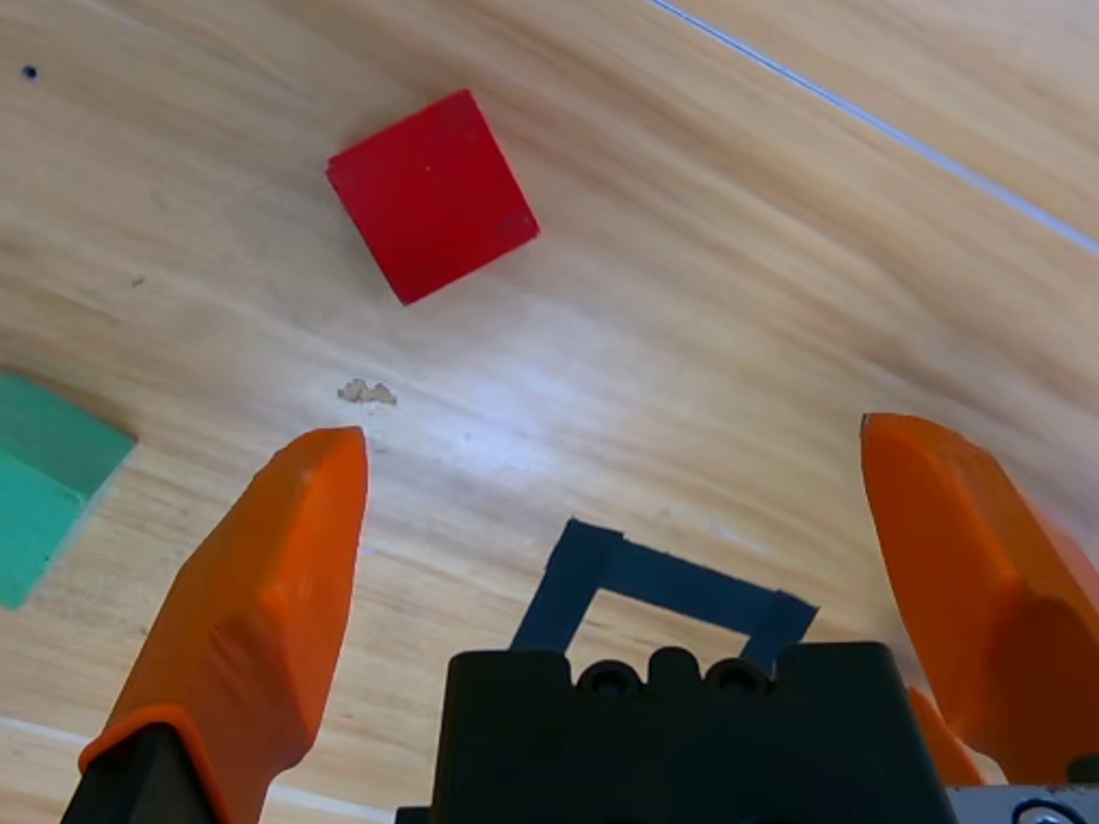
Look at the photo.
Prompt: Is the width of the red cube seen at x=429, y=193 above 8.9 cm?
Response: no

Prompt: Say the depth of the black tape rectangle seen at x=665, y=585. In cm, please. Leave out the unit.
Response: 29.8

